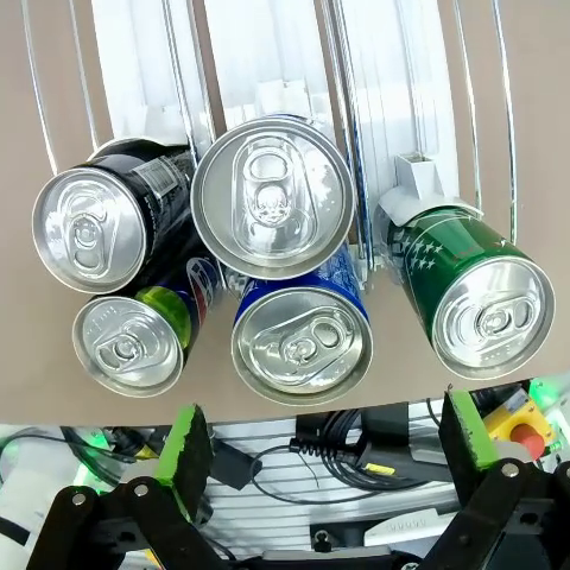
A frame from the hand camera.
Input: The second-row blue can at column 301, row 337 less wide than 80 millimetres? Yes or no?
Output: Yes.
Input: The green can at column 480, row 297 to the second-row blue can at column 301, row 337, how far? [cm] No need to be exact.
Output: 7 centimetres.
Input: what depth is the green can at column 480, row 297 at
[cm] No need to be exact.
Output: 14 centimetres.
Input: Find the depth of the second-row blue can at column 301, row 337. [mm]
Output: 152 millimetres.
